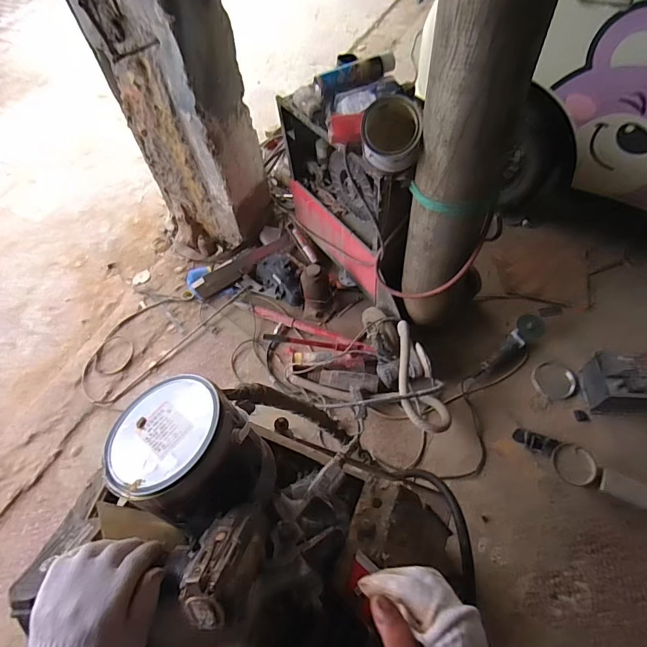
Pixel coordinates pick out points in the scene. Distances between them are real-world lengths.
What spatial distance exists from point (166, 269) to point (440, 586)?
185.4 cm

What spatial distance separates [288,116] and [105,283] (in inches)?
45.85

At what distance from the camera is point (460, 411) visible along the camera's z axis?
1.488 m

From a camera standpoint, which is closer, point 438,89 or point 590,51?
point 438,89

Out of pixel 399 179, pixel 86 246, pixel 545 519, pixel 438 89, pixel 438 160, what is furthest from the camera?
pixel 86 246

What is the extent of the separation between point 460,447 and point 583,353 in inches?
23.17

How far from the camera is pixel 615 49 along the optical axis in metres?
1.320

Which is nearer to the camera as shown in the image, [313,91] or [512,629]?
[512,629]

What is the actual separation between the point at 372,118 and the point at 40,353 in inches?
64.35

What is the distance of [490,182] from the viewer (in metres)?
1.055

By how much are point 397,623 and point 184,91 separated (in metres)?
1.521

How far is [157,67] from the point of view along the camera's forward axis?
1317 millimetres

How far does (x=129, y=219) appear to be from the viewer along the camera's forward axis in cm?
216.4

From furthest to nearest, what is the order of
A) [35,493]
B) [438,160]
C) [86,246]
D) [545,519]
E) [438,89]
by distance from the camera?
[86,246]
[35,493]
[545,519]
[438,160]
[438,89]

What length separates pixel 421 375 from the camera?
1.502 meters

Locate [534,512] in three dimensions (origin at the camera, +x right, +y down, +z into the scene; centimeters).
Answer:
(66.7, 59.7, 128.8)

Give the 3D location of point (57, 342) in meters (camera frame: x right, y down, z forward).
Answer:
(-1.161, 0.084, 1.779)

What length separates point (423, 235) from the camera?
1.208m

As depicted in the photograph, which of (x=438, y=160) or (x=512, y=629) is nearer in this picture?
(x=438, y=160)

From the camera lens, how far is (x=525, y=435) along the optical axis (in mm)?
1408

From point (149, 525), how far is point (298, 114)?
127.1 centimetres

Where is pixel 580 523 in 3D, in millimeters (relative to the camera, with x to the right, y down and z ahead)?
(790, 614, 1255)

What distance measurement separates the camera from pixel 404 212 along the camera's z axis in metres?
1.273
